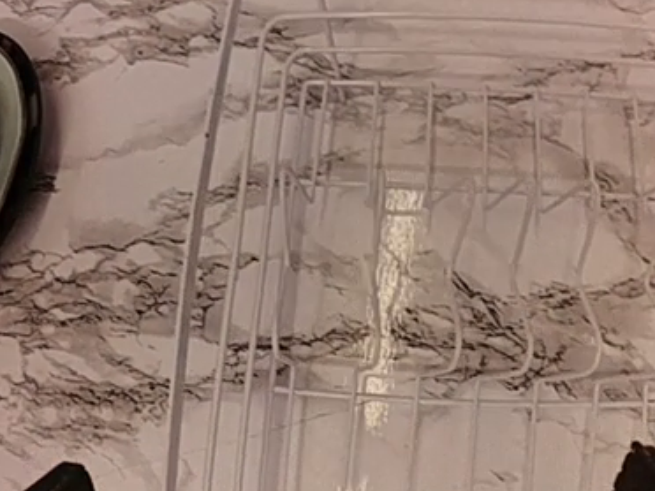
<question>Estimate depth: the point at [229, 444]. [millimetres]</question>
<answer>320 mm</answer>
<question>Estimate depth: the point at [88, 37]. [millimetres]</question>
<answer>403 mm</answer>
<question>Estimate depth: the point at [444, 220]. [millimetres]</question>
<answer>332 mm</answer>
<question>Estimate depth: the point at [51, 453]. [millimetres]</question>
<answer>332 mm</answer>
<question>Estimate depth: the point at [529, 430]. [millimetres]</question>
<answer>298 mm</answer>
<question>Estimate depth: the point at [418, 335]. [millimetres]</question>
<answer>320 mm</answer>
